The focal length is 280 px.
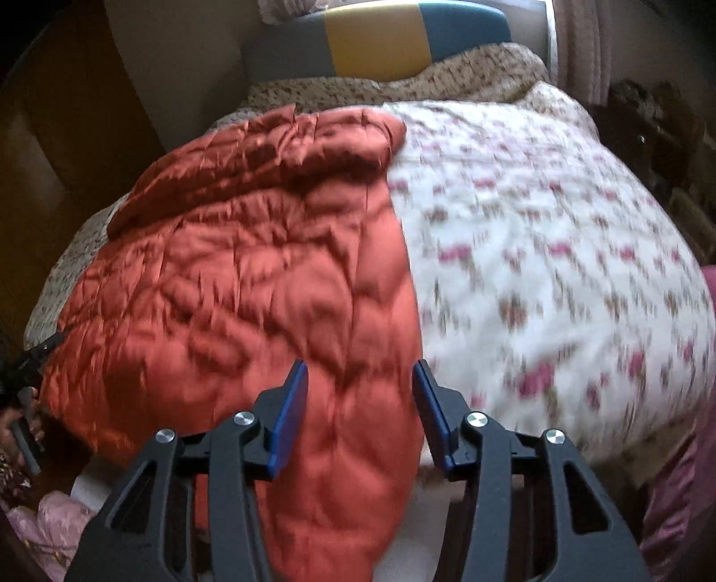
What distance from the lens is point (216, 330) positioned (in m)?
0.155

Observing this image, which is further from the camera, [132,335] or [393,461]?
[132,335]

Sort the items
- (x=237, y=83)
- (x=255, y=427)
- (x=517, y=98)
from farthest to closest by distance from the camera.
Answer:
(x=237, y=83)
(x=517, y=98)
(x=255, y=427)

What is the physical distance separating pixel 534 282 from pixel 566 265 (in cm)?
4.4

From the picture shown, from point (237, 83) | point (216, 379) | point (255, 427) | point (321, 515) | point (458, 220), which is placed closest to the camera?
point (255, 427)

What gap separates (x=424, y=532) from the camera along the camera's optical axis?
105 mm

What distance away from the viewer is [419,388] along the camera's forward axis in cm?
10.3

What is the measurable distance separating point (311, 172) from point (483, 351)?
0.231 m

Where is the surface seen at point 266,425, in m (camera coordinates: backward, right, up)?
(-0.075, -0.027, -0.038)

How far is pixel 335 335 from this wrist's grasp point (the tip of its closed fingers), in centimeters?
2.3

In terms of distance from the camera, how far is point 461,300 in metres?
0.182

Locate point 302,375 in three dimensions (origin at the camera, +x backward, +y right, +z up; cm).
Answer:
(-11.0, -2.2, -3.1)

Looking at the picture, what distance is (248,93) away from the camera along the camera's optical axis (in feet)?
2.799

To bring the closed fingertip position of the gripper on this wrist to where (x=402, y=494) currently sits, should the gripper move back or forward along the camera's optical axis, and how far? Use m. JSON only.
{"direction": "back", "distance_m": 0.023}

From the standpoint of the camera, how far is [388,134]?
291 mm

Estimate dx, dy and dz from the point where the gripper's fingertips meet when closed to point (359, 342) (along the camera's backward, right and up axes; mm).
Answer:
(-5, 0, 16)

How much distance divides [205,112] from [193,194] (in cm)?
152.1

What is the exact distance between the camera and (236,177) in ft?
0.933

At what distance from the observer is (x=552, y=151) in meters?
0.296

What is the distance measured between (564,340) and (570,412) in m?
0.050

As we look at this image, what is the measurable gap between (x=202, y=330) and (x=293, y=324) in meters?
0.066

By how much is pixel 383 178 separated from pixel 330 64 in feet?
3.110

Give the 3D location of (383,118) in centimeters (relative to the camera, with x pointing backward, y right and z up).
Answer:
(-30.5, 3.6, 23.8)

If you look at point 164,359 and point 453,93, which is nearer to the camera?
point 164,359

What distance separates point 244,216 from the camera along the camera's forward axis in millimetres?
256

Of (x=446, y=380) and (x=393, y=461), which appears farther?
(x=446, y=380)

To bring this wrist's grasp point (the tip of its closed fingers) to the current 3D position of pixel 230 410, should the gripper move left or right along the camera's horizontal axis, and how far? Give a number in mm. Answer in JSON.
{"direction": "left", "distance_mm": 65}
